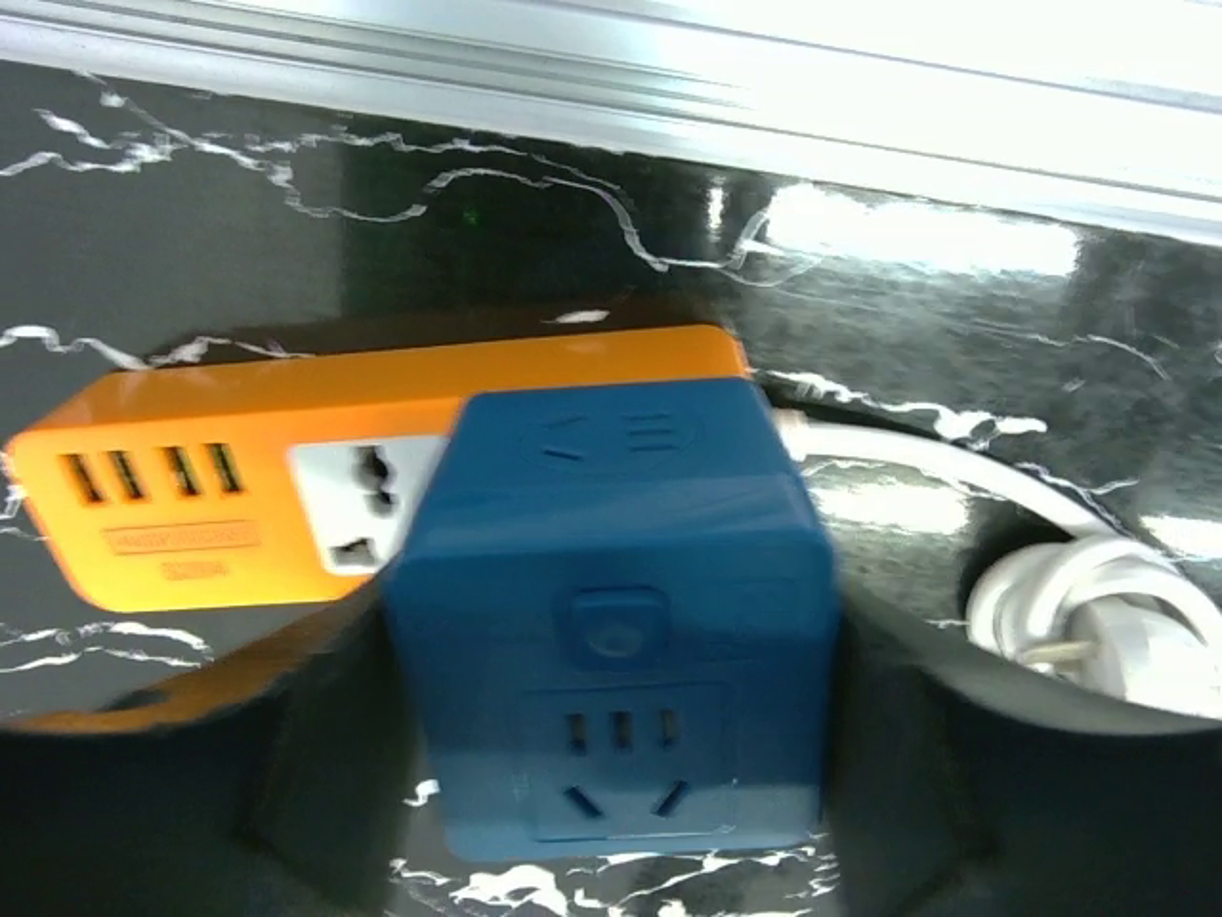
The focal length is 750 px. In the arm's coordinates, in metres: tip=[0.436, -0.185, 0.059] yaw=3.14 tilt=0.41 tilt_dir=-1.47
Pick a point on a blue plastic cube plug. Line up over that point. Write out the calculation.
Blue plastic cube plug: pixel (608, 631)
Spot straight below the gripper: (609, 564)
Gap right in the image ≈ 0.002 m
Gap up in the image ≈ 0.018 m (measured parallel to the ground, though from here the point appears below the landing spot)
Image right, in the arm's axes = (cos(yaw), sin(yaw)) = (cos(3.14), sin(3.14)) = (-1.000, 0.002)
Image up, in the arm's axes = (-sin(yaw), cos(yaw)) = (-0.002, -1.000)
Move = gap right × image right + gap up × image up = 0.002 × (-1.000, 0.002) + 0.018 × (-0.002, -1.000) = (-0.002, -0.018) m
Goal = tip + move = (0.436, -0.185) + (-0.002, -0.018) = (0.434, -0.203) m
Distance to move = √((-0.002)² + (-0.018)²) = 0.018 m
Lined up before the move (within 0.02 m)? 0.018 < 0.02, so yes
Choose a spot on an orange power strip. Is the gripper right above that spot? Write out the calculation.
Orange power strip: pixel (191, 488)
Spot straight below the gripper: (609, 564)
Gap right in the image ≈ -0.091 m
Gap up in the image ≈ 0.009 m
Image right, in the arm's axes = (cos(yaw), sin(yaw)) = (cos(3.14), sin(3.14)) = (-1.000, 0.002)
Image up, in the arm's axes = (-sin(yaw), cos(yaw)) = (-0.002, -1.000)
Move = gap right × image right + gap up × image up = -0.091 × (-1.000, 0.002) + 0.009 × (-0.002, -1.000) = (0.091, -0.009) m
Goal = tip + move = (0.436, -0.185) + (0.091, -0.009) = (0.527, -0.194) m
Distance to move = √(0.091² + (-0.009)²) = 0.091 m
Lined up (within 0.02 m)? 0.091 ≥ 0.02, so no
